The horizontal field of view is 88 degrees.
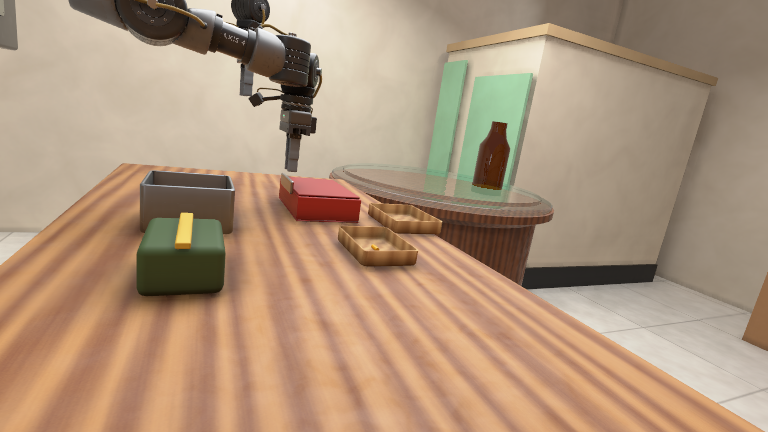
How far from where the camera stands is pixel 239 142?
2.940 m

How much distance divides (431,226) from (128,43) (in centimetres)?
263.2

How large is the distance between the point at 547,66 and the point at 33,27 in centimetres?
304.9

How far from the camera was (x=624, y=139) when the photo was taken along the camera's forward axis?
2.868 m

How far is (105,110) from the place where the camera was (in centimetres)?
256.7

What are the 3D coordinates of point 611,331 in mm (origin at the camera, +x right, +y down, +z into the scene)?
(1349, 685, 2363)

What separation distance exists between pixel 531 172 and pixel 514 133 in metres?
0.285

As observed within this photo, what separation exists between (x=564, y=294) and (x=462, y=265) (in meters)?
2.483

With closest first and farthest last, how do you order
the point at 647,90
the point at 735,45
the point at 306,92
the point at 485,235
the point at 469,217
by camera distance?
the point at 306,92, the point at 469,217, the point at 485,235, the point at 647,90, the point at 735,45

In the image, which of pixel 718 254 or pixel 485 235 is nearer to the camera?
pixel 485 235

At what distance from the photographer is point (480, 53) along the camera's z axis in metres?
2.921

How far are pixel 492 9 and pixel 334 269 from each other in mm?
3587

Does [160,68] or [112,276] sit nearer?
[112,276]

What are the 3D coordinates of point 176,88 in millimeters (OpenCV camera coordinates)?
(-1402, -861, 2692)

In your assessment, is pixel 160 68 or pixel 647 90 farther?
pixel 647 90

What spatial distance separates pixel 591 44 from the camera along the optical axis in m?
2.491

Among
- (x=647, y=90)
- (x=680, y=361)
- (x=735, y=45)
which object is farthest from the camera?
(x=735, y=45)

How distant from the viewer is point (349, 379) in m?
0.354

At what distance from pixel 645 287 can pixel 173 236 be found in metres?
3.734

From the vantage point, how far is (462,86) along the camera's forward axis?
120.61 inches

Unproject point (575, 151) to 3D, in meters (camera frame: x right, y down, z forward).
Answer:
(1.300, -0.438, 2.705)

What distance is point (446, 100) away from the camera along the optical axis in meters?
3.236

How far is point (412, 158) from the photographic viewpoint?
3.551 m
